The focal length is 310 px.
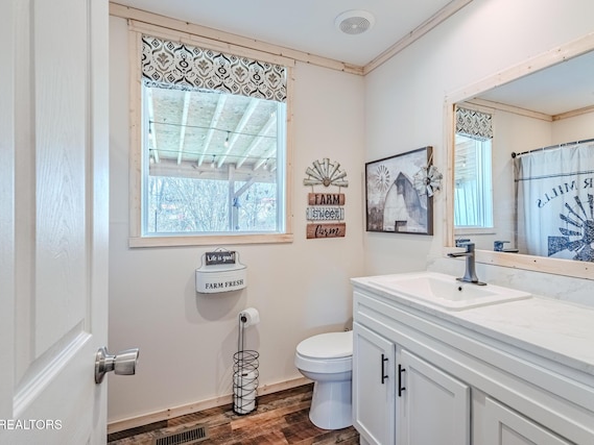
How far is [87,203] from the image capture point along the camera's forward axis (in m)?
0.63

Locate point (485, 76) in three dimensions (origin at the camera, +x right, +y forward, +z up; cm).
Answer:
(100, 163, 77)

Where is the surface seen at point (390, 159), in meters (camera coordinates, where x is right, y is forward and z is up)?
(0.69, 2.26, 0.46)

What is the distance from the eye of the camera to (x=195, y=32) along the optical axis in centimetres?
204

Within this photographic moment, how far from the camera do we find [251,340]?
2246mm

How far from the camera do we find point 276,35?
2153 millimetres

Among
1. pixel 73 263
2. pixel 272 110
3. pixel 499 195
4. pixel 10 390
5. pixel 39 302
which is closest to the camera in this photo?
pixel 10 390

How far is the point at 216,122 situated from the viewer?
2.23m

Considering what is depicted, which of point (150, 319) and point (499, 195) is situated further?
point (150, 319)

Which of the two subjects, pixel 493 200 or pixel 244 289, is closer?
pixel 493 200

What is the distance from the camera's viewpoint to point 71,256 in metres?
0.55

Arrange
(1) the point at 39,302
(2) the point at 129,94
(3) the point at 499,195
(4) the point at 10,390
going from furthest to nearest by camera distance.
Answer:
(2) the point at 129,94
(3) the point at 499,195
(1) the point at 39,302
(4) the point at 10,390

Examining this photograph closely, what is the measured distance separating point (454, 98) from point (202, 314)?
2079mm

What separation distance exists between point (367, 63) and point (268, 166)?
1.18 m

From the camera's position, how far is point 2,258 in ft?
1.16

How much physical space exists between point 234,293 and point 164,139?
115 cm

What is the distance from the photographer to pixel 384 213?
91.6 inches

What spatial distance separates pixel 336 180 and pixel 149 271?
4.96ft

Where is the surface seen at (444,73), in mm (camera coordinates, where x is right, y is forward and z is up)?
(892, 1866, 904)

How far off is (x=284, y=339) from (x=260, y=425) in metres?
0.58

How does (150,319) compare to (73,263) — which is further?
(150,319)

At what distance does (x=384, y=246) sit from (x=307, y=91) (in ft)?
4.40

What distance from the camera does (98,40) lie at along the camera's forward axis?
0.70m
